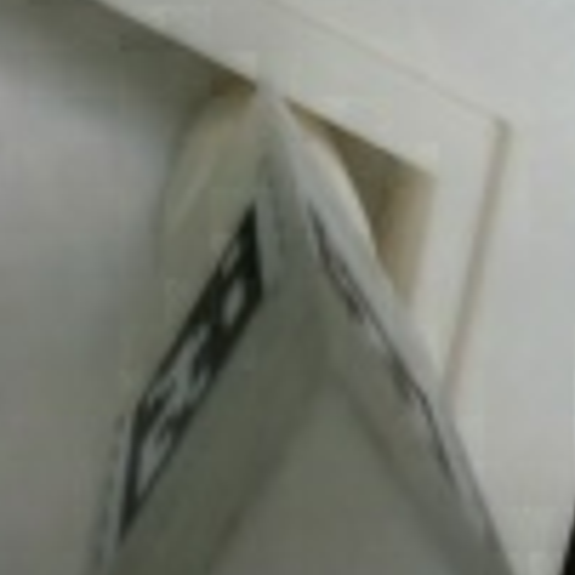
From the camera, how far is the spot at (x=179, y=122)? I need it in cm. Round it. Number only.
15
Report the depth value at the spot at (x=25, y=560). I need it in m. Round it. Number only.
0.16
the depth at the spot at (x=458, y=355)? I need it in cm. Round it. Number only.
13
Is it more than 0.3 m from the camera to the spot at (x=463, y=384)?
no
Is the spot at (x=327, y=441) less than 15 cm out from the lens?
yes
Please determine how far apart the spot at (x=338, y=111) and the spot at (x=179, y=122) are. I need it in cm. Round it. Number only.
3
